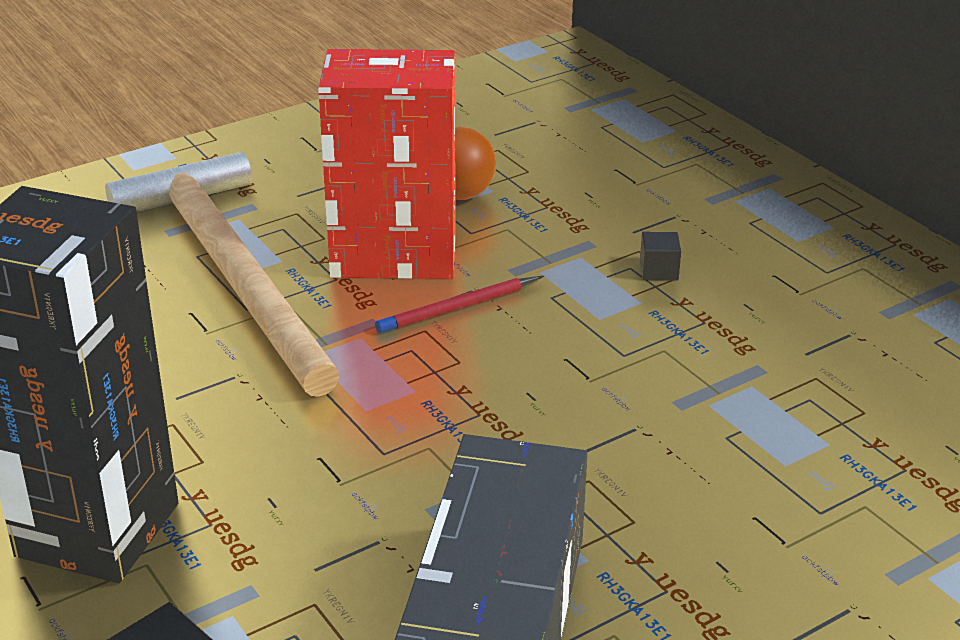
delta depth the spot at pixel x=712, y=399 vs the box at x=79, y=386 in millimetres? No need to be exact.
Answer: Looks like 219mm.
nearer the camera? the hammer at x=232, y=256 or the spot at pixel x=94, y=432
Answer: It looks like the spot at pixel x=94, y=432 is nearer.
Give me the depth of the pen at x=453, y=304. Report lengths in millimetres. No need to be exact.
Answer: Somewhere near 1060mm.
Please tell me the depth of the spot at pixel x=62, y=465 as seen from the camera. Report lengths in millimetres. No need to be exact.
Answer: The depth is 804mm.
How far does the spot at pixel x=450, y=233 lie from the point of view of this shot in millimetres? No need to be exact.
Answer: That's 1077mm.
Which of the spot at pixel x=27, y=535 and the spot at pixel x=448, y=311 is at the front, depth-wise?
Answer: the spot at pixel x=27, y=535
